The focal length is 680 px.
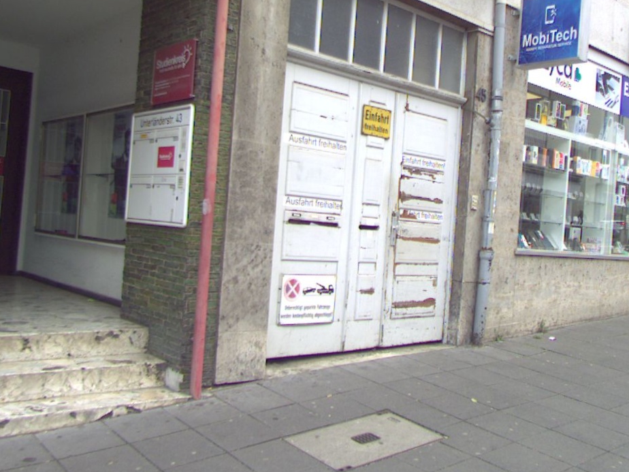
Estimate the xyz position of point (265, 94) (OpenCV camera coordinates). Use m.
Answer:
(-0.37, -1.00, 4.94)

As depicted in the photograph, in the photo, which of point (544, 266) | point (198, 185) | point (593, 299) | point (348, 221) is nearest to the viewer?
point (198, 185)

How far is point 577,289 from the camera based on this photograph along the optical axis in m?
8.03

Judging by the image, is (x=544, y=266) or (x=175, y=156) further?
(x=544, y=266)

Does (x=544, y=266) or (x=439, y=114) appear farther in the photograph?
(x=544, y=266)

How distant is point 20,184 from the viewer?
7997mm

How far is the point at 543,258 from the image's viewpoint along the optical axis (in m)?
7.53

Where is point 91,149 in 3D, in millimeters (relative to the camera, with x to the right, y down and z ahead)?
(-2215, -828, 6697)

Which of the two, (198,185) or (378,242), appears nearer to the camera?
(198,185)

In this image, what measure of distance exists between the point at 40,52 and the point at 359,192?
15.2 ft

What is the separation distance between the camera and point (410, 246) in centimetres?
629

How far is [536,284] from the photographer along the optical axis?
7.41 m

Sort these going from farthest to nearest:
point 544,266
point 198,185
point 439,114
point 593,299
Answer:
point 593,299
point 544,266
point 439,114
point 198,185

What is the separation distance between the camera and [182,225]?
4.73 metres

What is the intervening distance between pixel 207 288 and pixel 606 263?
580 cm

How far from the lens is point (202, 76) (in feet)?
15.2

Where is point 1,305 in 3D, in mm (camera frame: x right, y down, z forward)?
(-2559, 543, 5538)

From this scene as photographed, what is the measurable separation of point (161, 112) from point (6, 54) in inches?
155

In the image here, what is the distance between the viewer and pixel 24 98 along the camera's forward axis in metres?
7.97

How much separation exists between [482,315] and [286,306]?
2309 millimetres

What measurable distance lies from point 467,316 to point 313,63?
9.43 feet

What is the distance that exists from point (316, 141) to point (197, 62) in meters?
1.24

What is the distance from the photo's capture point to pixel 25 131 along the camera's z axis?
8.00 meters
